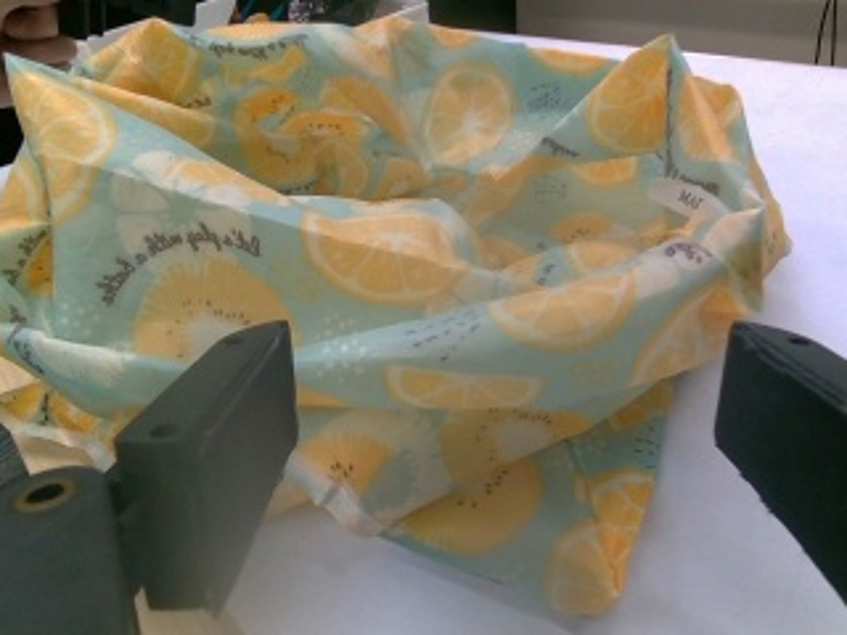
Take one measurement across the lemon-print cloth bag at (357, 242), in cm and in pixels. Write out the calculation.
Real size: about 22.2 cm
Edges: (26, 137), (710, 354)
Size in pixels = sqrt((710 - 26)^2 + (354 - 137)^2) = 718 px
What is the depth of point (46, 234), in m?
0.190
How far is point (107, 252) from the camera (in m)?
0.172
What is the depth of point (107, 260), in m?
0.172
